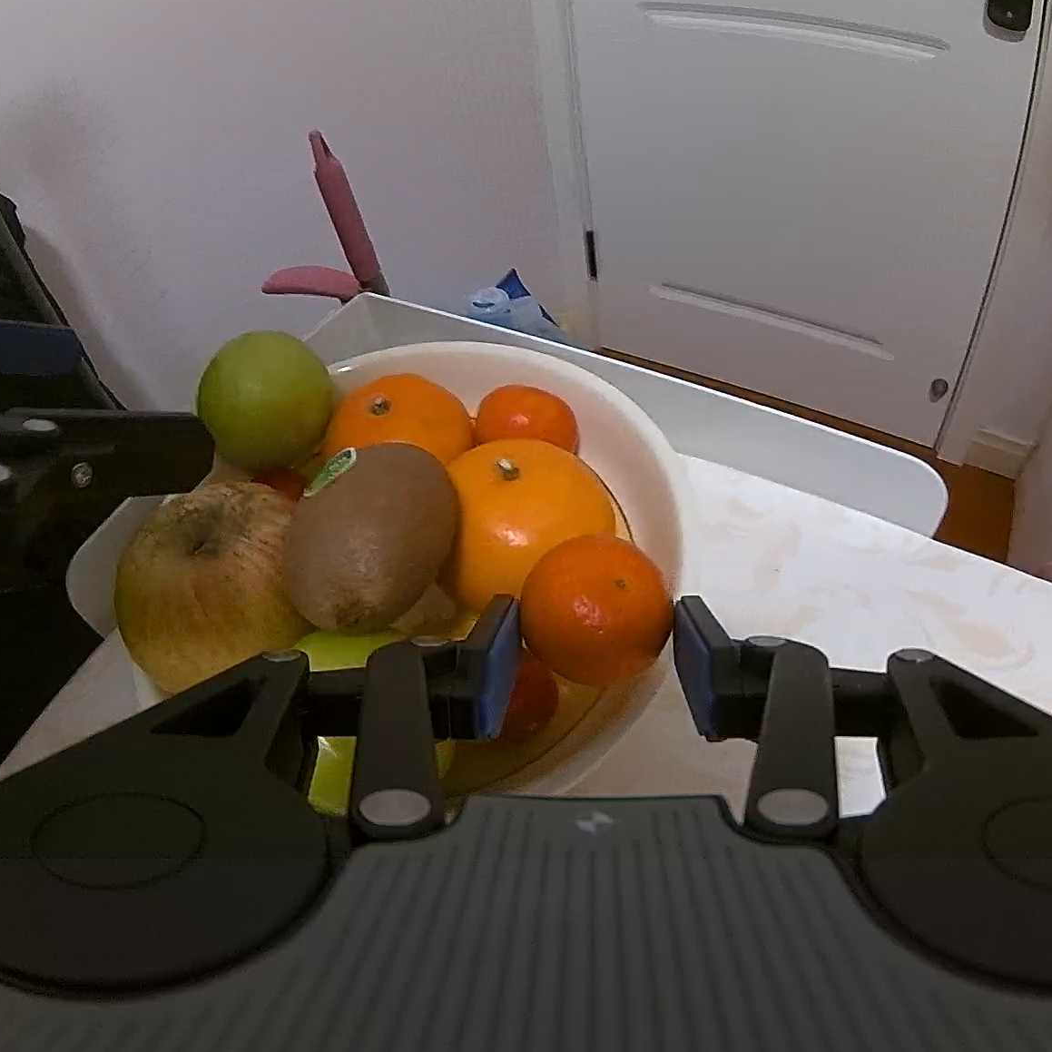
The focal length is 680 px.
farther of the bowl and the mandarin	bowl
